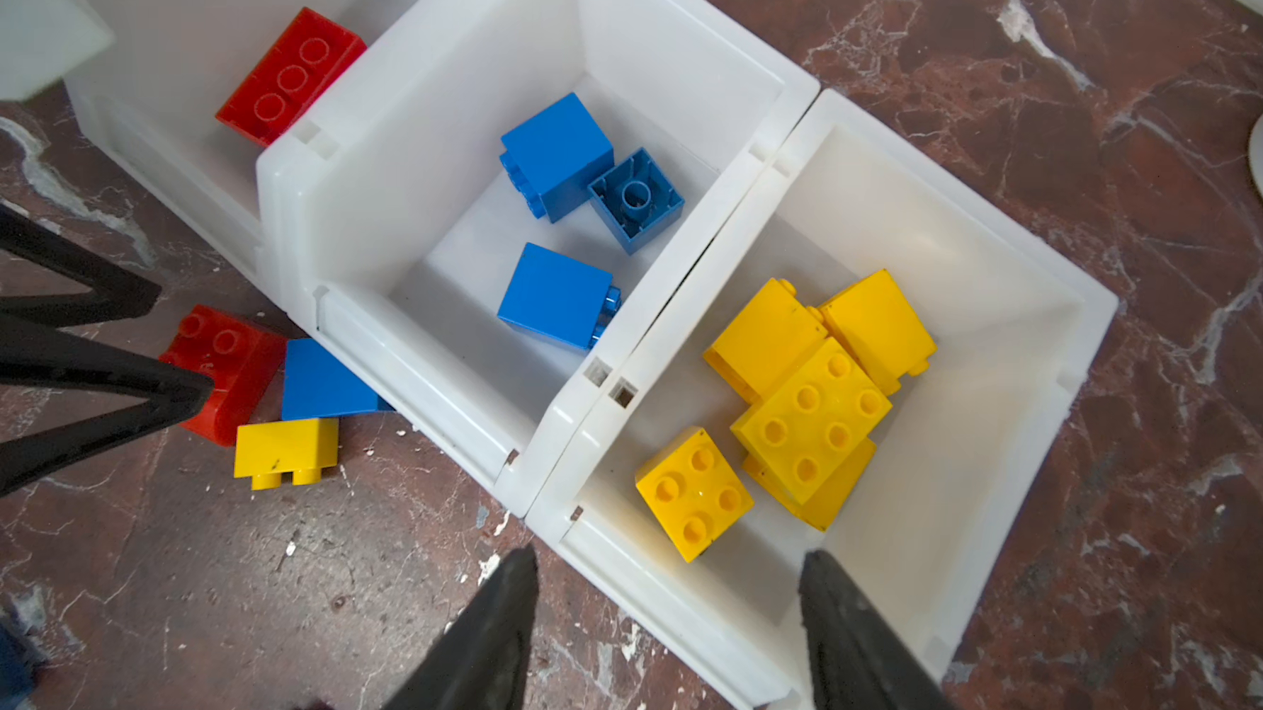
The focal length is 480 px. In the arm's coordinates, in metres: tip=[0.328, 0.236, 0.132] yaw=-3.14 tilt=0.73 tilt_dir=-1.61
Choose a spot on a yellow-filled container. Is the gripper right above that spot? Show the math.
Yellow-filled container: pixel (978, 430)
Spot straight below the gripper: (646, 510)
Gap right in the picture ≈ 0.114 m
Gap up in the picture ≈ 0.026 m
Picture right, in the arm's axes = (cos(yaw), sin(yaw)) = (cos(-3.14), sin(-3.14)) = (-1.000, -0.002)
Picture up, in the arm's axes = (-sin(yaw), cos(yaw)) = (0.002, -1.000)
Move = gap right × picture right + gap up × picture up = 0.114 × (-1.000, -0.002) + 0.026 × (0.002, -1.000) = (-0.114, -0.026) m
New position = tip + move = (0.328, 0.236) + (-0.114, -0.026) = (0.214, 0.210) m
Length of the move = √((-0.114)² + (-0.026)²) = 0.117 m
Lined up (within 0.02 m)? 0.117 ≥ 0.02, so no
